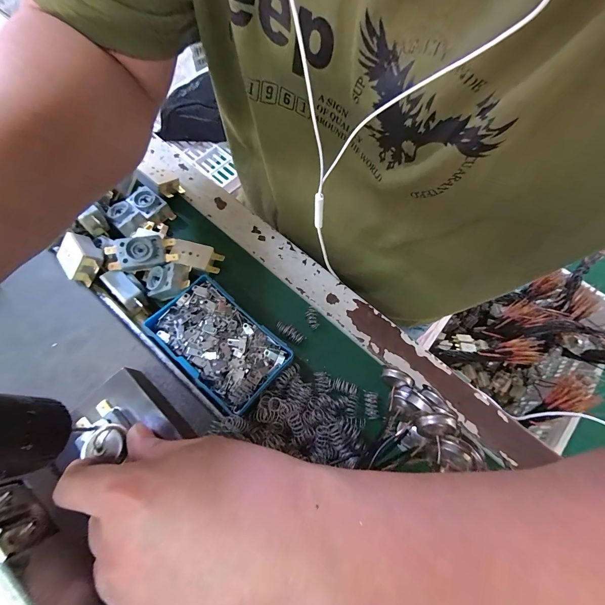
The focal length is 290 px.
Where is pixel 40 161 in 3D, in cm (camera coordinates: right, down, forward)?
(-12.0, -6.5, 13.4)

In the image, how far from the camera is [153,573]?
118 mm

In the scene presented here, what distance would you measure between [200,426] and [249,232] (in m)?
0.196

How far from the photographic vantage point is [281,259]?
30.8 cm

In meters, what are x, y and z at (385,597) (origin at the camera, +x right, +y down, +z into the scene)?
(0.029, 0.102, 0.102)

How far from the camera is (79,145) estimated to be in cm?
16.1

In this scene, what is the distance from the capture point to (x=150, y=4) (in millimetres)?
185

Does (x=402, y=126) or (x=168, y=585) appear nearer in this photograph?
(x=168, y=585)

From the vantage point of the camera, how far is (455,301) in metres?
0.273

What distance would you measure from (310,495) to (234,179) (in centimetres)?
60.0

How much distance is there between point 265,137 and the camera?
0.255 meters

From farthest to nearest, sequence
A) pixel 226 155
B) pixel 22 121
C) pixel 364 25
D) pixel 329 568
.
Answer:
pixel 226 155 > pixel 364 25 > pixel 22 121 > pixel 329 568

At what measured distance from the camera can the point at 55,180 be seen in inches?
5.63

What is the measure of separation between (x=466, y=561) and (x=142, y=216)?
13.44 inches

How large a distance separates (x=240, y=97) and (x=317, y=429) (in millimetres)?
302

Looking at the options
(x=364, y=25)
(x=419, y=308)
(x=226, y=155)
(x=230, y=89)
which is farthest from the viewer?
(x=226, y=155)

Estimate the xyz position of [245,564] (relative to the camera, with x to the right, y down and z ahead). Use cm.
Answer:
(-2.2, 10.1, 11.4)

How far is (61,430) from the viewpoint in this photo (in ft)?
0.469

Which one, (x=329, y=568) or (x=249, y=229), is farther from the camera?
(x=249, y=229)

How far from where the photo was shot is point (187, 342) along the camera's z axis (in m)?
0.257

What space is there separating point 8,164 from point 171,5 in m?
0.158

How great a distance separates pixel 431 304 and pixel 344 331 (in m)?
0.095

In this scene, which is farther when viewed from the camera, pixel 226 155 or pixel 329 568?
pixel 226 155
